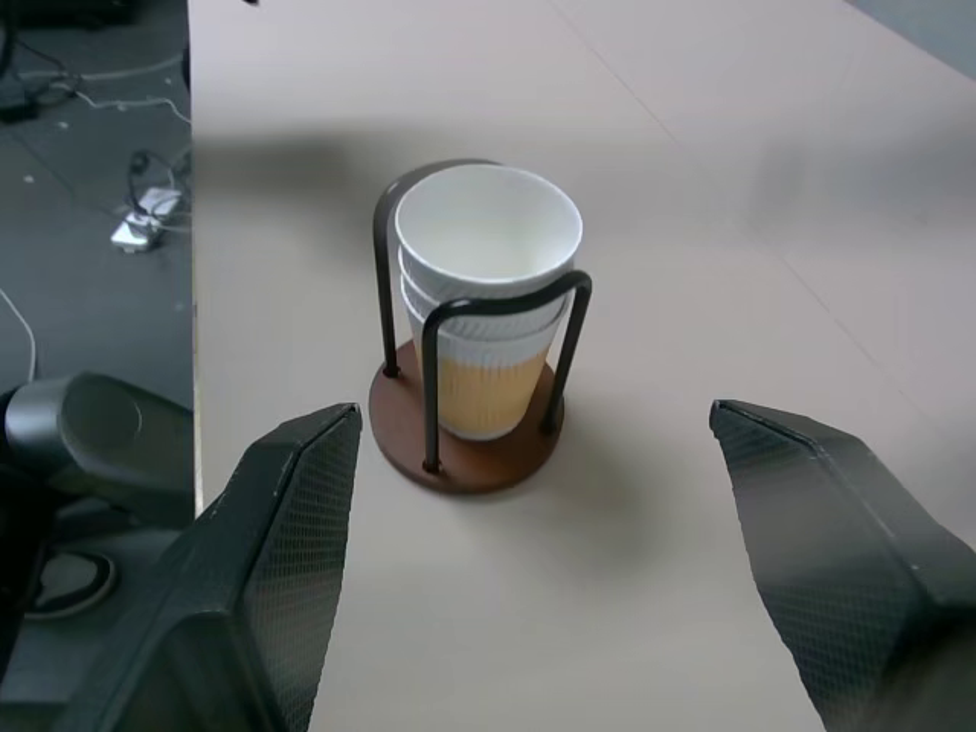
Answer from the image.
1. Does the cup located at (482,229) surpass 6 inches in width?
No
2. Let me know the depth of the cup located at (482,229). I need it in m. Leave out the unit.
0.23
